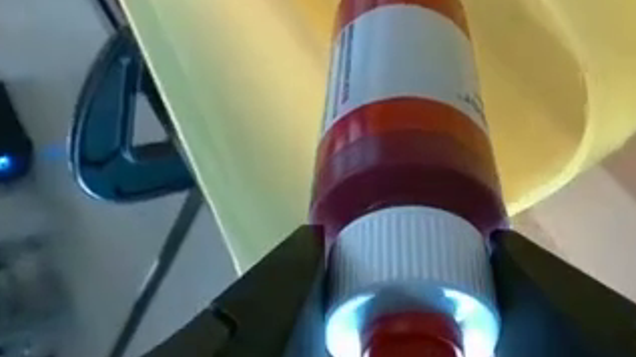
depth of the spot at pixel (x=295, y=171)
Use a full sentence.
The scene depth at the spot at pixel (x=295, y=171) is 22.6 cm.

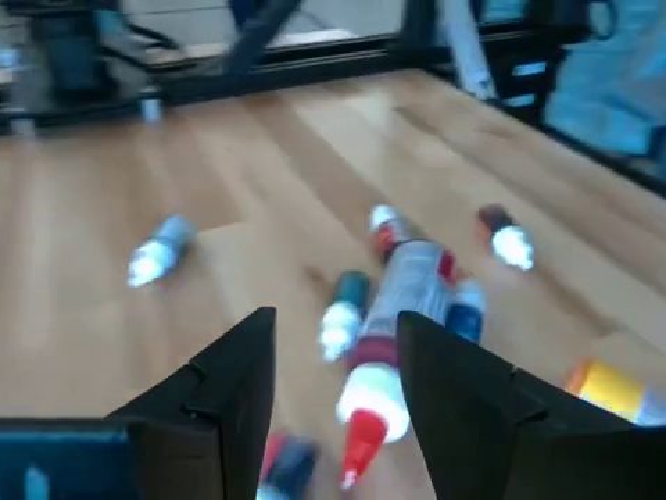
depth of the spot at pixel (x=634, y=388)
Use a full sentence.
The scene depth at the spot at pixel (x=634, y=388) is 17.2 cm.

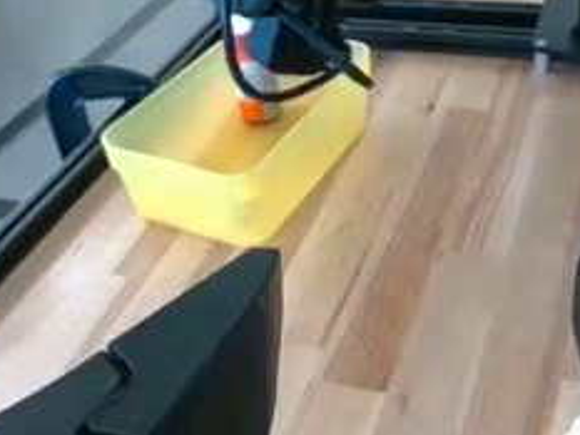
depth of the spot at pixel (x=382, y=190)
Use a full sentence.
The scene depth at the spot at pixel (x=382, y=190) is 58.4 cm.

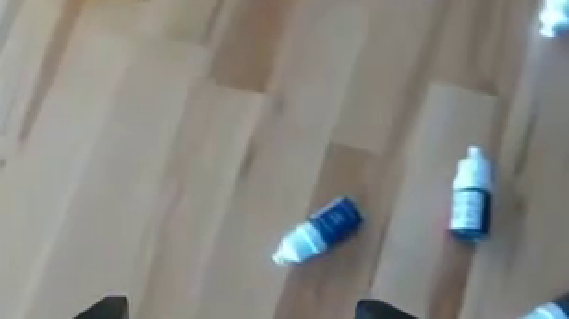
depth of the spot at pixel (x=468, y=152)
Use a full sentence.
The scene depth at the spot at pixel (x=468, y=152) is 34.4 cm.

